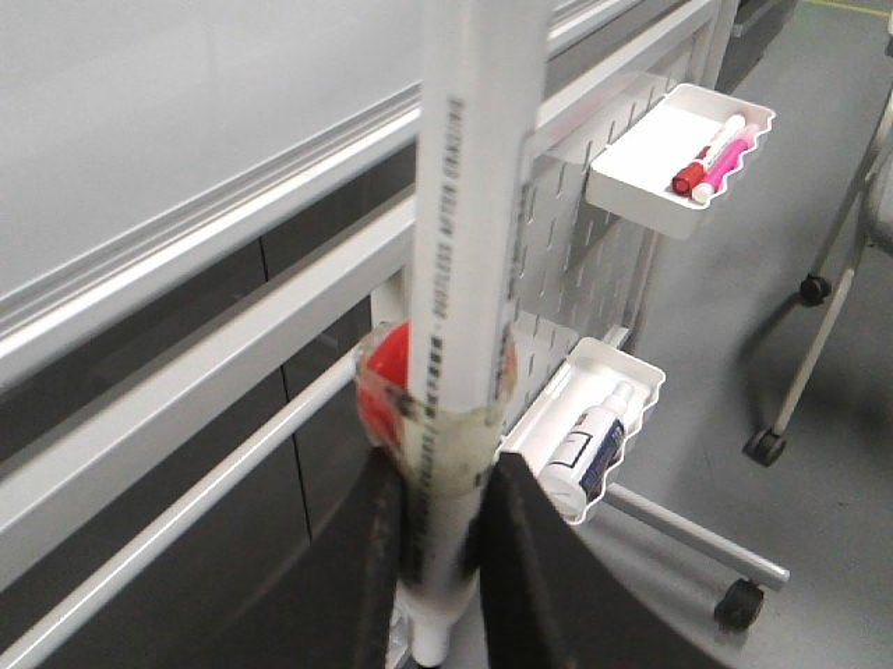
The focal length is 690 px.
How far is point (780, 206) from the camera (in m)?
1.774
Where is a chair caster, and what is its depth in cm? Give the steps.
Position in the image: (736, 612)
Endpoints: (723, 629), (756, 584)
Apparent size = √((756 − 723)² + (629 − 584)²) = 56 px
Actual size ≈ 7.5 cm
Depth = focal length × actual size ÷ apparent size = 690 × 7.5 ÷ 56 = 92.4 cm
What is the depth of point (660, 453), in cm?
114.3
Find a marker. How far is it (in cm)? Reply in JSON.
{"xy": [695, 170], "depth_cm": 50.7}
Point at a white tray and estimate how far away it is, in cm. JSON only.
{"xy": [631, 174], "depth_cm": 50.5}
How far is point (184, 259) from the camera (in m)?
0.191
